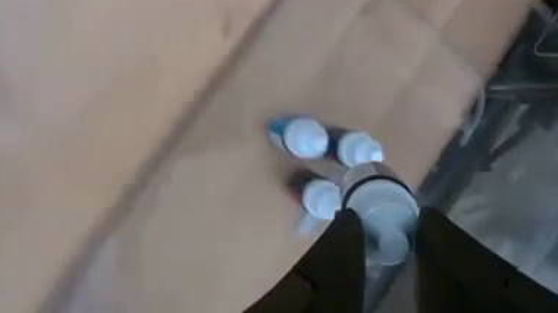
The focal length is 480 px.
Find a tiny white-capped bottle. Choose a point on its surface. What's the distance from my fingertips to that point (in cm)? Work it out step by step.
Where the fingertips would meet: at (371, 231), depth: about 11.0 cm
Tiny white-capped bottle: at (298, 134), depth: about 21.2 cm
Forward = object depth - fingertip depth = 21.2 - 11.0 = 10.2 cm
Right of the fingertips: about -2.3 cm
Down from the fingertips: about -2.5 cm
Distance = sqrt(forward^2 + right^2 + down^2) = sqrt(10.2^2 + (-2.3)^2 + (-2.5)^2) = 10.8 cm
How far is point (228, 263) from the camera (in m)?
0.250
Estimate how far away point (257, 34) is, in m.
0.237
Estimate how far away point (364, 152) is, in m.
0.218
